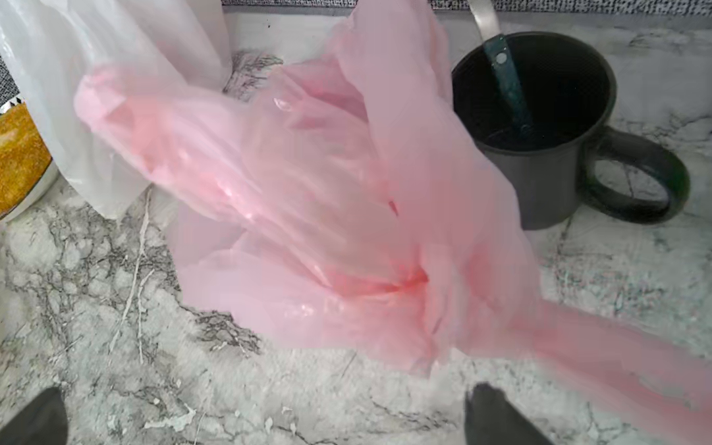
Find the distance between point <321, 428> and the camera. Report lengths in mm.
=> 326
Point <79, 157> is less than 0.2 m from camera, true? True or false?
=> False.
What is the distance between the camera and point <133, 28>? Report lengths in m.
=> 0.348
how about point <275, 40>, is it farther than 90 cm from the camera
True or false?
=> False.
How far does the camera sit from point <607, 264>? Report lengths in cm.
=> 32.1
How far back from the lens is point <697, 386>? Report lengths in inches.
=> 11.3
